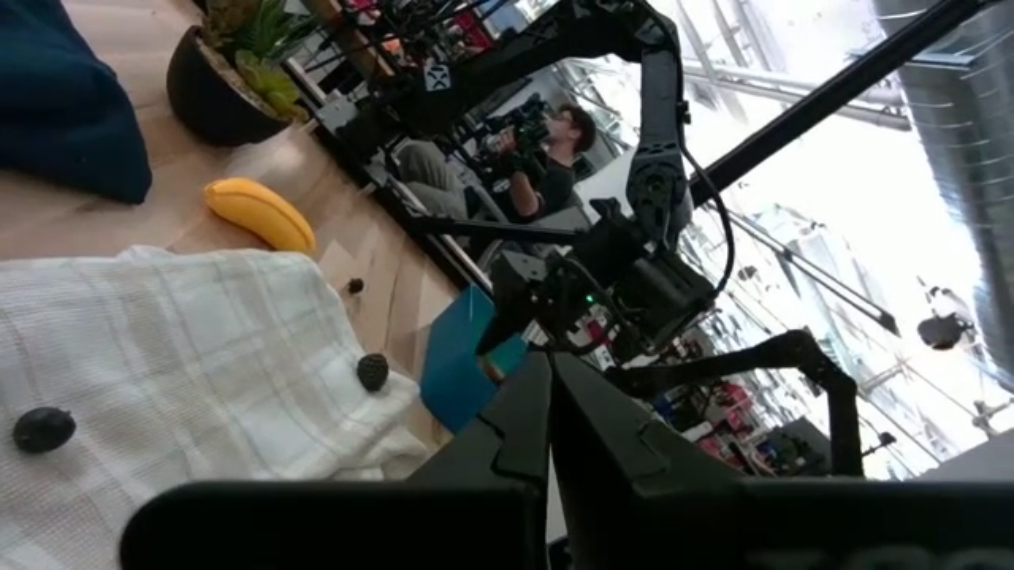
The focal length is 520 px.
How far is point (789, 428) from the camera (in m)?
3.481
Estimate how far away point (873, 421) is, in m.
3.849
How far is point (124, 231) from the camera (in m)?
0.302
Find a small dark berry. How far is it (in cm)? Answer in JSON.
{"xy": [43, 428], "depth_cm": 16.7}
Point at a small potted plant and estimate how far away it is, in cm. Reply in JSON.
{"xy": [233, 94], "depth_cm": 41.6}
